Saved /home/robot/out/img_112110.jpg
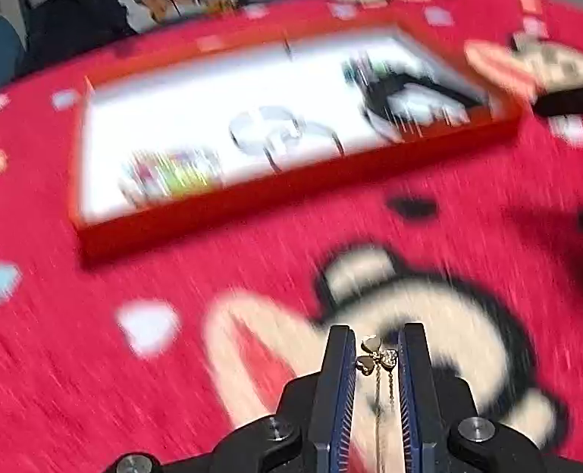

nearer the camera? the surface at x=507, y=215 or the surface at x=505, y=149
the surface at x=507, y=215
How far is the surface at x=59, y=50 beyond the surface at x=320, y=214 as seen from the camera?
99.8 centimeters
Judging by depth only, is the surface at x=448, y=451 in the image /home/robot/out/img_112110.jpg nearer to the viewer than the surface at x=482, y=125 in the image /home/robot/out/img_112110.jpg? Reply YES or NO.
YES
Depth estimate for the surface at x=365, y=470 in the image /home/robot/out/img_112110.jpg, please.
16.7 centimeters
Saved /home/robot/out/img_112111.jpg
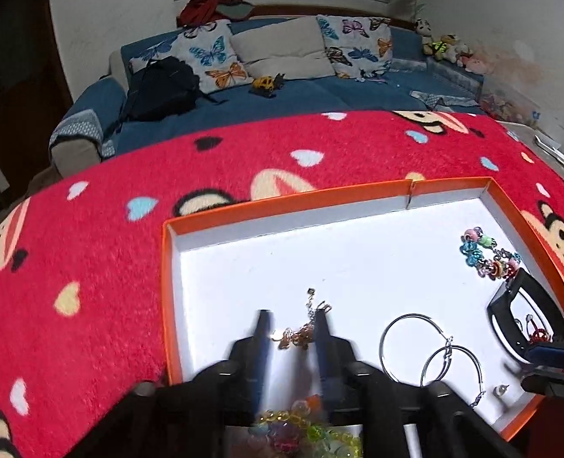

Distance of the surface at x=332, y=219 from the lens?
18.1 centimeters
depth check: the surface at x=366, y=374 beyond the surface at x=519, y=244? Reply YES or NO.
NO
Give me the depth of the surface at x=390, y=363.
12.2 centimeters
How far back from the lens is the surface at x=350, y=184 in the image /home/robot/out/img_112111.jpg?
21.9 centimeters
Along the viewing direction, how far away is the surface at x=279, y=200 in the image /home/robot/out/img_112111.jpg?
16.0 centimeters
